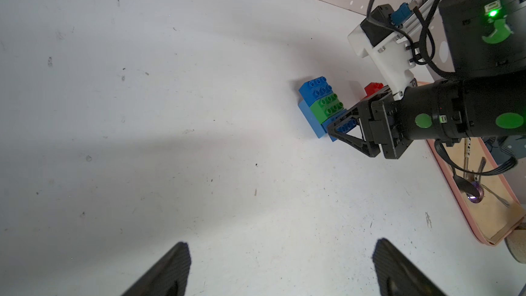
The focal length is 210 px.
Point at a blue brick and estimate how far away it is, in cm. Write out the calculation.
Position in the image: (314, 89)
Edge pixels: (302, 97), (326, 83)
Size in pixels = sqrt((326 - 302)^2 + (97 - 83)^2) = 28 px
Real size: about 4.7 cm
Depth = focal length * real size / size in pixels = 210 * 4.7 / 28 = 35.2 cm
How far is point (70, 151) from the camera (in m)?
0.190
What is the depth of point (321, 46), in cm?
45.1
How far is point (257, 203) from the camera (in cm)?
24.7
